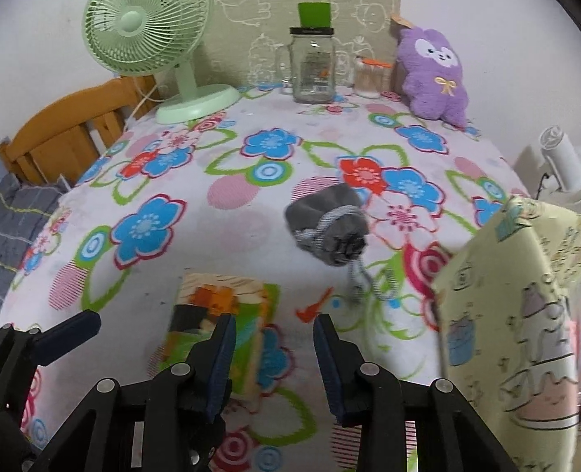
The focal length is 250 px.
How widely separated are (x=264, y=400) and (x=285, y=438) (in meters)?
0.027

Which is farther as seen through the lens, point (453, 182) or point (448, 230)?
point (453, 182)

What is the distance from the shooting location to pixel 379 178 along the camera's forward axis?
250 millimetres

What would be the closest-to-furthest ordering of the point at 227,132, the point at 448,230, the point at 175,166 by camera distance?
the point at 448,230
the point at 175,166
the point at 227,132

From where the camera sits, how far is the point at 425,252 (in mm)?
187

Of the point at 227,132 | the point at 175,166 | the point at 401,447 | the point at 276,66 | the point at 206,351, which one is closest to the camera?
the point at 401,447

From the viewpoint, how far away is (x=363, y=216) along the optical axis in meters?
0.164

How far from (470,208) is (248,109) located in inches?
14.36

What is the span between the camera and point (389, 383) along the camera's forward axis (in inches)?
2.48

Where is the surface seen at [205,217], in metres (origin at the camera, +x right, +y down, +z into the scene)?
(-0.077, -0.018, 0.221)

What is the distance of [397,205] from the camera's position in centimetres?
22.2

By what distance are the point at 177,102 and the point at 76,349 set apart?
450 mm

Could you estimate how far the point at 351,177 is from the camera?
0.819ft

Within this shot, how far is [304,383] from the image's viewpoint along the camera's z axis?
129mm

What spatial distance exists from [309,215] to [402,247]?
3.24 inches

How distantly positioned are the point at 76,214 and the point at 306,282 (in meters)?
0.306

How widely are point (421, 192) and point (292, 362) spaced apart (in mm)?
204

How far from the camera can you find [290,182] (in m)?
0.246

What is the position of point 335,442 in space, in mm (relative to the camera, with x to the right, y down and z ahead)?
(28, 113, 105)

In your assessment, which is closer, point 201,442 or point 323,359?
point 201,442

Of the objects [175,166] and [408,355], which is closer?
[408,355]

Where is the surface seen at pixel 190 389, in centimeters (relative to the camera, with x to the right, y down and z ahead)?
(-3.1, 4.8, 6.5)

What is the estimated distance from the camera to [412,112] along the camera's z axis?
14.92 inches
